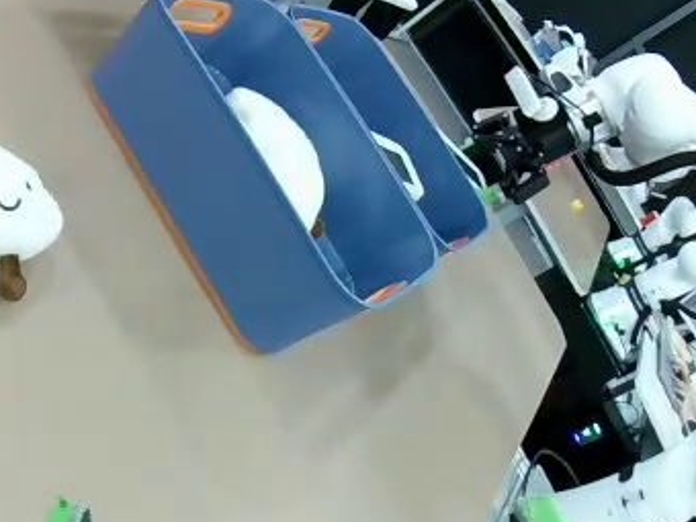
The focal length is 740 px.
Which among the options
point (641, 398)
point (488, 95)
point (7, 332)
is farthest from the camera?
point (488, 95)

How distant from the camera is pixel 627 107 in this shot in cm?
91.8

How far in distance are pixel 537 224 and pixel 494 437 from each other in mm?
1369

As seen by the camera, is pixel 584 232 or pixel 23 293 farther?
pixel 584 232

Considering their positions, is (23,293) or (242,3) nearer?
(23,293)

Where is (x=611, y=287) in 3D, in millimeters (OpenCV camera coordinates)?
(800, 72, 2164)

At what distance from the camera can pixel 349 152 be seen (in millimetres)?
654

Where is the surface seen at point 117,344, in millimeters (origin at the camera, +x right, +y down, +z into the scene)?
(-136, 49, 422)

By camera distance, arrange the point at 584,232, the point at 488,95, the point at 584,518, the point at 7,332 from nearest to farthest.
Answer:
the point at 7,332, the point at 584,518, the point at 584,232, the point at 488,95

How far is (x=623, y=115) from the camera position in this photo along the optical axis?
3.102 feet

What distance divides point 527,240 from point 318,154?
1.655 meters

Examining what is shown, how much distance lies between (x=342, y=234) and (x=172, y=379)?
270mm

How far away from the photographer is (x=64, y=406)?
36.8cm

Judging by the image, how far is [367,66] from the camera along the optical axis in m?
0.836

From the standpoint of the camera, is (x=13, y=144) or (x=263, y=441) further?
(x=263, y=441)

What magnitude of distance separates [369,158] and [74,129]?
0.864ft

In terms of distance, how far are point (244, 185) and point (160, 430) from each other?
0.166m

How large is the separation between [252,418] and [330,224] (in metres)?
0.242

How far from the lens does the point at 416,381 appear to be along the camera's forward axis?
0.694 meters

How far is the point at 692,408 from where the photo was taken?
2463 millimetres

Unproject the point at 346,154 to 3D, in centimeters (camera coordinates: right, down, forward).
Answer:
(0.0, -9.5, 65.6)

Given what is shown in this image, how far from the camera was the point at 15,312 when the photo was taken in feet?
1.221

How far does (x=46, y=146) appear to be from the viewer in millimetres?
457
